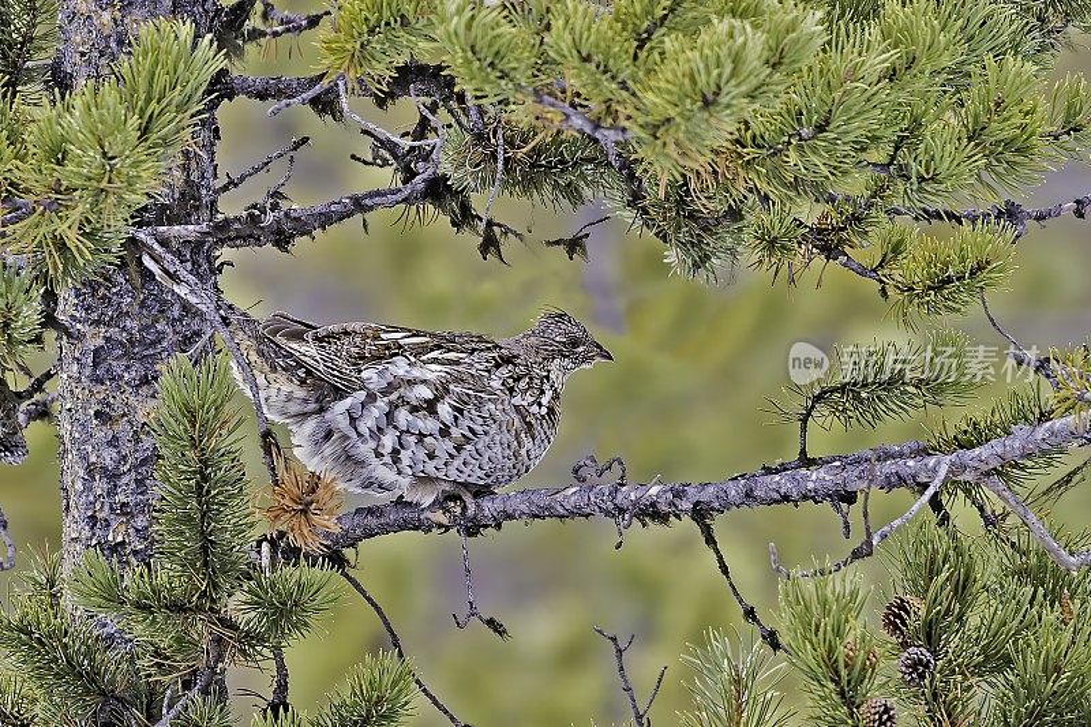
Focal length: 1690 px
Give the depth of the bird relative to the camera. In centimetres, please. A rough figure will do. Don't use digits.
one hundred seventy-three centimetres
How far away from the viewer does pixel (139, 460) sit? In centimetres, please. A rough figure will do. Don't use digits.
one hundred fifty-five centimetres
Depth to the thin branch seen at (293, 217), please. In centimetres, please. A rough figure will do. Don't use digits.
one hundred sixty-one centimetres
